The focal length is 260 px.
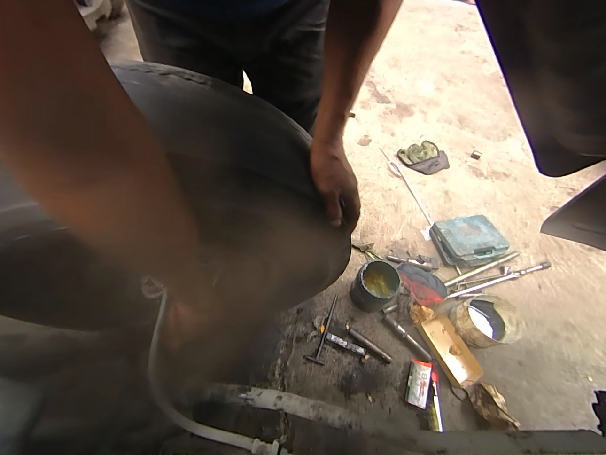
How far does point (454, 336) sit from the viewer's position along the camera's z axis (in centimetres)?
88.6

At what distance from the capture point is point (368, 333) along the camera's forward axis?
90.1 centimetres

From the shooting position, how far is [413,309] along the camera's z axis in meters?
0.889

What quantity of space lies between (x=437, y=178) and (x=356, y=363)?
903mm

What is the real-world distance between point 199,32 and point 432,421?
3.626 feet

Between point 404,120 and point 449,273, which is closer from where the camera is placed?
point 449,273

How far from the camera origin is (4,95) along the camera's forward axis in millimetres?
123

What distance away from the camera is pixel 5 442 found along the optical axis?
5.60 inches

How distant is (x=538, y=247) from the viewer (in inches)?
42.27

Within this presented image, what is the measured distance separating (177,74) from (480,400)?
3.599ft

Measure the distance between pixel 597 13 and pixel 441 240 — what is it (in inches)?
37.47

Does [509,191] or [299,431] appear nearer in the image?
[299,431]

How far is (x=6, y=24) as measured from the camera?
0.360 ft

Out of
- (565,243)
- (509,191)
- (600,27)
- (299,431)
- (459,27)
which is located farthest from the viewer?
(459,27)

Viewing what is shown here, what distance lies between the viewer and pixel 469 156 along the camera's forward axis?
128.1 centimetres

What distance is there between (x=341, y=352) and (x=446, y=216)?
2.385 feet

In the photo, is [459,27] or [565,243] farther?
[459,27]

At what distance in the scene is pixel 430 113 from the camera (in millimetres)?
1445

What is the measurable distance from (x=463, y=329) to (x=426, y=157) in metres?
0.780

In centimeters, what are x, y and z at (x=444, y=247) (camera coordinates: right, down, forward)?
(55.1, 8.0, 102.0)

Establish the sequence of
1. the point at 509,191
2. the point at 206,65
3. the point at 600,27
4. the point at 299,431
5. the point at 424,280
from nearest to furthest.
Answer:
the point at 600,27 < the point at 206,65 < the point at 299,431 < the point at 424,280 < the point at 509,191

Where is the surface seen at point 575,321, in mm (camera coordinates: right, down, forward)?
(988, 340, 949)

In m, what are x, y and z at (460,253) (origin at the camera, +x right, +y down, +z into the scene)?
(0.581, 0.096, 0.964)
